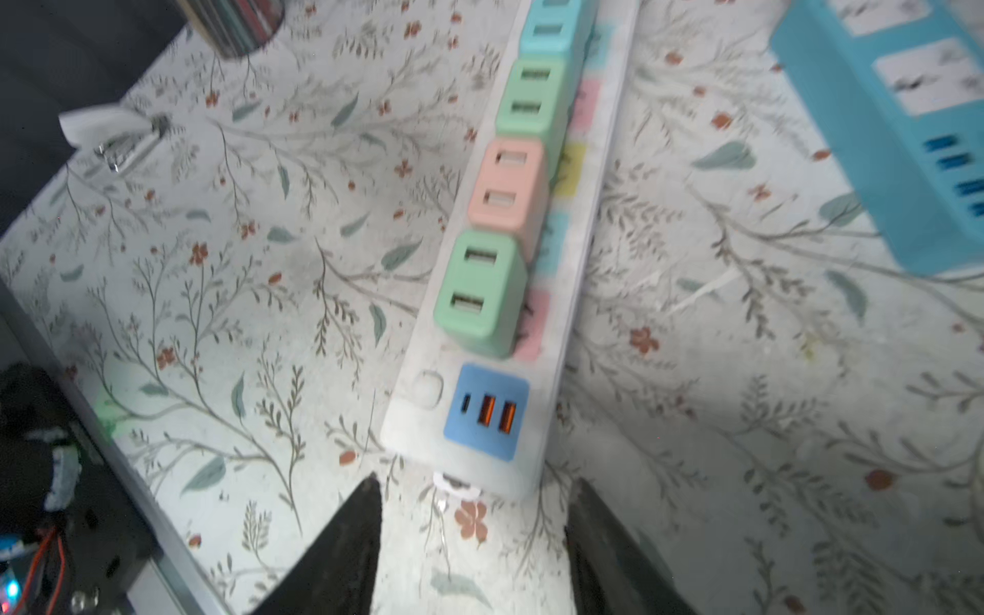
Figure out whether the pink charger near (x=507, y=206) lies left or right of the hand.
right
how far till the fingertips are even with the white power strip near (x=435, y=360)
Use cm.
approximately 7.9 centimetres
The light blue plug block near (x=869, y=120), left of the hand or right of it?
right
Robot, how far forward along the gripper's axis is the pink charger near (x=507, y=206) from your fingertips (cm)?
approximately 7.8 centimetres
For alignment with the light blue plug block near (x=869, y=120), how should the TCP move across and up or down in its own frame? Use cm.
19.4 centimetres right, 8.4 centimetres up
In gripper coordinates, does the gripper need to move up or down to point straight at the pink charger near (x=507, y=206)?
up
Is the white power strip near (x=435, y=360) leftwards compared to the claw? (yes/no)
yes
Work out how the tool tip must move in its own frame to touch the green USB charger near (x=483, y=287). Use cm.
0.5 centimetres right, 3.2 centimetres up, 5.8 centimetres forward
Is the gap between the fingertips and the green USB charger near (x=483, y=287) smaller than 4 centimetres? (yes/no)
no
